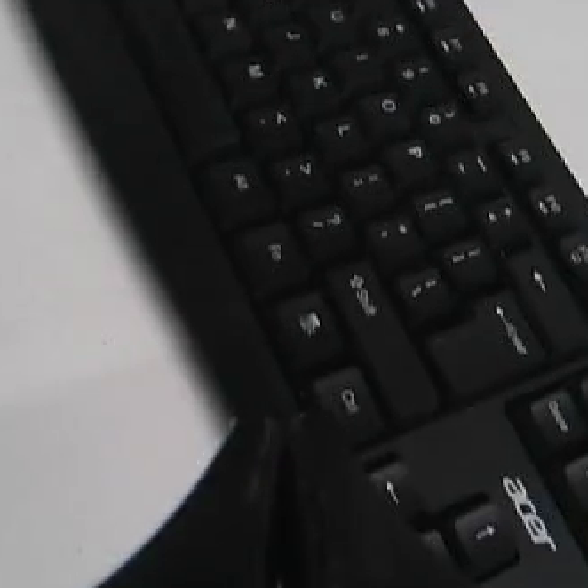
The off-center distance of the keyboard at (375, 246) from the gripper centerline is 3.1 centimetres to the right.
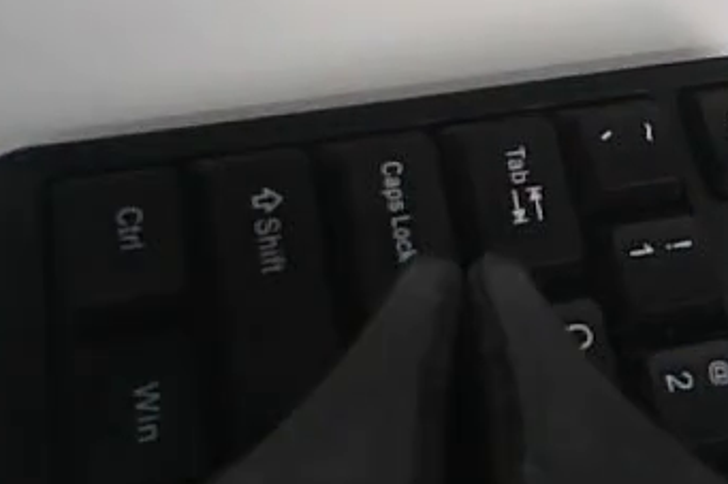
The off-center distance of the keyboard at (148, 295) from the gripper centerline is 4.2 centimetres to the left.
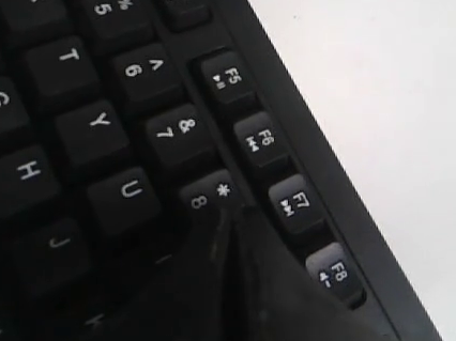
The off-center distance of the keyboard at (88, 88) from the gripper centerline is 3.5 centimetres to the left.
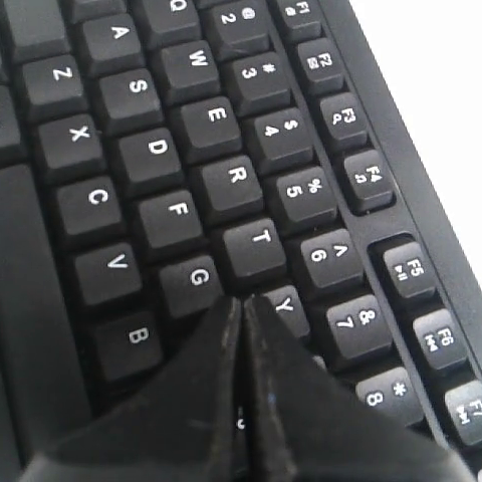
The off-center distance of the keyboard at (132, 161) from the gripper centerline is 2.9 centimetres to the left.
